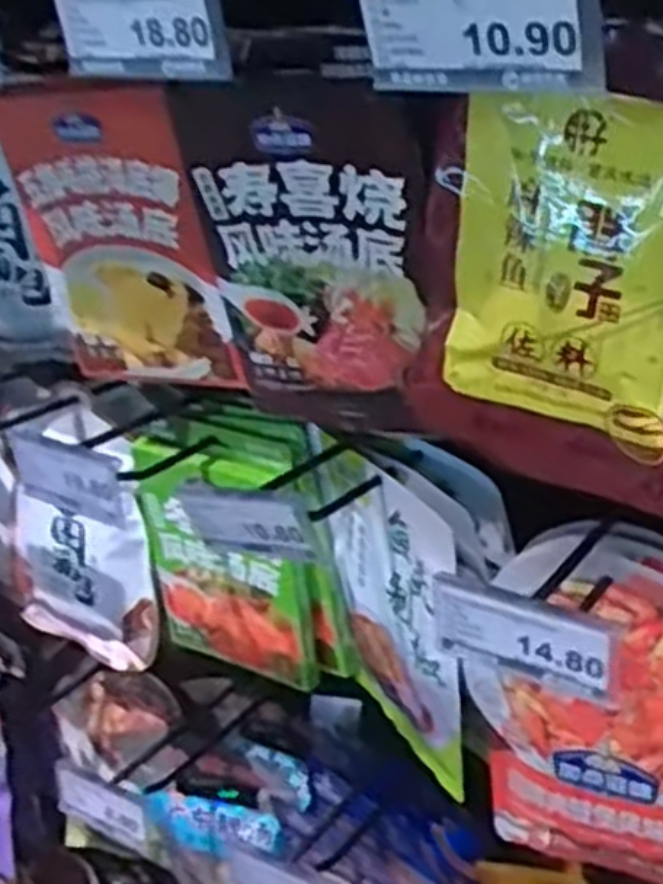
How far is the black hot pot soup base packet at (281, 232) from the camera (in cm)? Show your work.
Edge pixels: (297, 77), (297, 416)
Actual span ≈ 18.5 cm
Apparent span = 416 − 77 = 339 px
Focal length ≈ 1060 px
Distance = focal length × actual span ÷ apparent span = 1060 × 18.5 ÷ 339 = 57.8 cm
